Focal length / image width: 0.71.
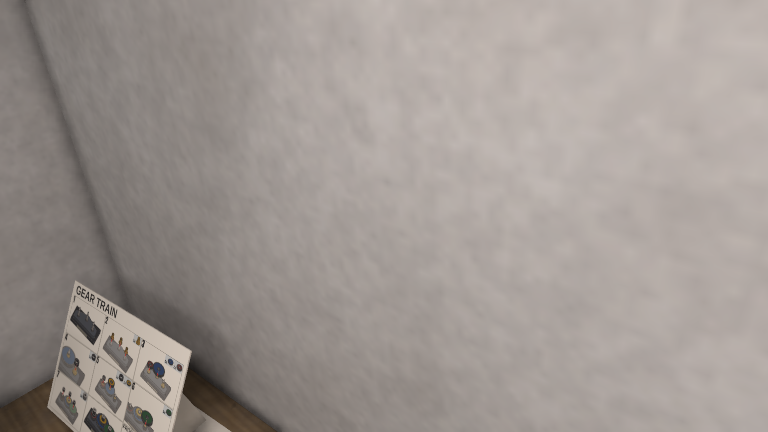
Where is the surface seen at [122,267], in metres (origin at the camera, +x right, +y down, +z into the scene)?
(-0.652, 0.128, 1.372)

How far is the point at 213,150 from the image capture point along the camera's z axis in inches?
34.57

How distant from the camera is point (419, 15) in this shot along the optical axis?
0.54m

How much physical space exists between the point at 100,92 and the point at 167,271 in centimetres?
39.3

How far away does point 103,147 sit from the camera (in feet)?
3.76

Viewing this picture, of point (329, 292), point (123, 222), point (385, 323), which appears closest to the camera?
point (385, 323)

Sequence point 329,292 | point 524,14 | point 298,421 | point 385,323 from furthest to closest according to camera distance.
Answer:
1. point 298,421
2. point 329,292
3. point 385,323
4. point 524,14

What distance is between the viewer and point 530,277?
1.909 ft

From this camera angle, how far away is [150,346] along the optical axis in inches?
41.95

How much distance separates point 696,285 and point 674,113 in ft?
0.50

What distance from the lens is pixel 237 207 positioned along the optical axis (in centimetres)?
90.3

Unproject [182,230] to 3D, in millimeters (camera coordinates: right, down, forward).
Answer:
(-392, 28, 1069)

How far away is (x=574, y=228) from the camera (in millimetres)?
525

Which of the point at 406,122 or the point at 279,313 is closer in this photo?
the point at 406,122

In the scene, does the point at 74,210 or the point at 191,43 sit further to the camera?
the point at 74,210

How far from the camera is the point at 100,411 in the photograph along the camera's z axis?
1.14 meters

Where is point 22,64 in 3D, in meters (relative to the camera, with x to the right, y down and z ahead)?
(-0.740, -0.310, 1.126)

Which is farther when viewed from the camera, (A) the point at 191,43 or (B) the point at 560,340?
(A) the point at 191,43

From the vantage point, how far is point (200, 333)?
1225 millimetres

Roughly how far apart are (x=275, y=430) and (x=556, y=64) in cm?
98.1

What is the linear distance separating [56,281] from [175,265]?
0.36m

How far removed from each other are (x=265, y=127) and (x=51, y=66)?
0.68 metres

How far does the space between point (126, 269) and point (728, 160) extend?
1.31 metres
